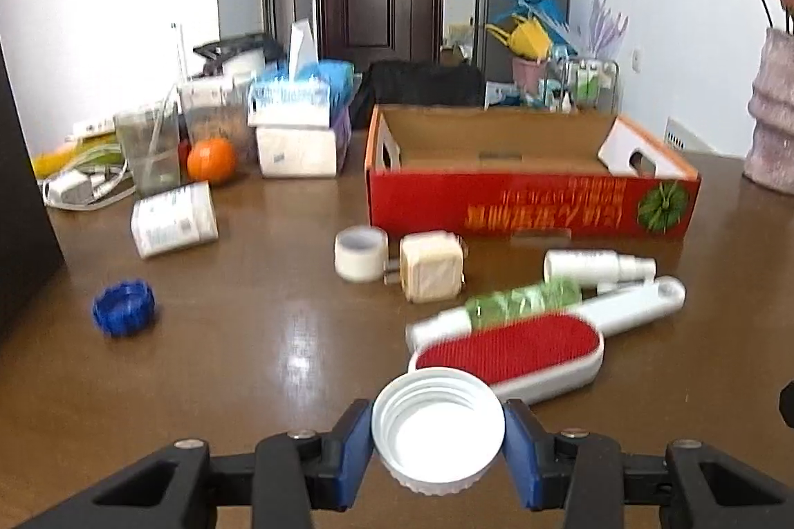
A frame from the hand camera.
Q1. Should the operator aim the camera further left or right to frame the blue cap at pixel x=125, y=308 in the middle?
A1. left

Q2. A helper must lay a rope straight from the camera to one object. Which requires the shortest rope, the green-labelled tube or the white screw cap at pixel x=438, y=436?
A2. the white screw cap

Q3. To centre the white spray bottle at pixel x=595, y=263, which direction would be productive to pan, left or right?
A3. right

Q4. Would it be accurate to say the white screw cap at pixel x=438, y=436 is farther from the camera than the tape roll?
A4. no

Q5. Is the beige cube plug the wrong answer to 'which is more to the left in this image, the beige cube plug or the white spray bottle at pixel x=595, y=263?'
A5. no

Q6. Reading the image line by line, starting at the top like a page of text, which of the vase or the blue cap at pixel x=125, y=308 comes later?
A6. the blue cap

